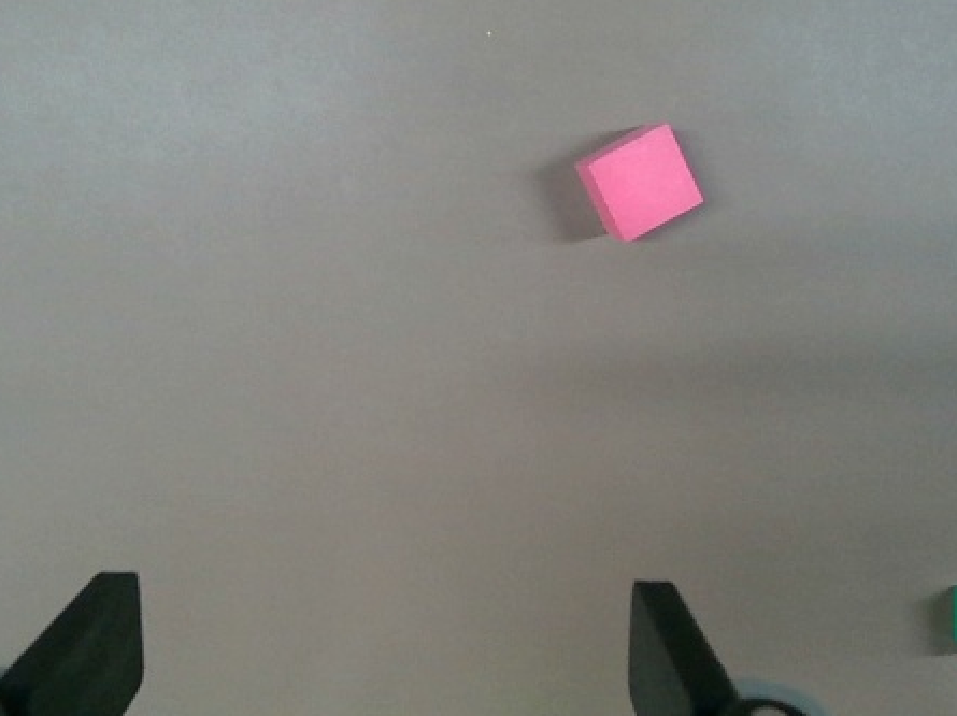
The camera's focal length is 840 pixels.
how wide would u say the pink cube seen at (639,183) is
6.6 centimetres
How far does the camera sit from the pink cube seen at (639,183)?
55.9 centimetres
